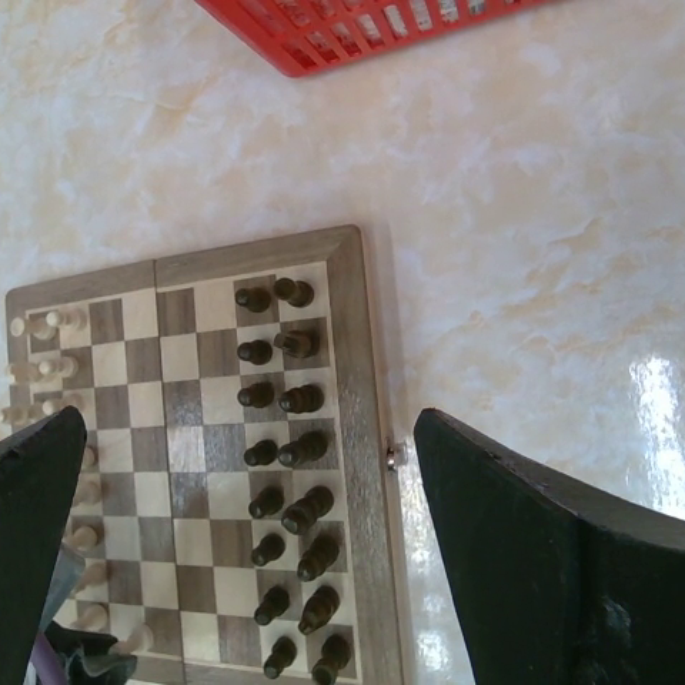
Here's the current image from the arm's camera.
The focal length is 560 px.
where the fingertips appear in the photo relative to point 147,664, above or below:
above
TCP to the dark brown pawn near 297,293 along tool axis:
6.1 in
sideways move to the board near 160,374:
left: 2.6 in
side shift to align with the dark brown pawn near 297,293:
right: 0.9 in
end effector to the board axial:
6.0 in
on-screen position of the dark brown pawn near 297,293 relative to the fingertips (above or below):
above
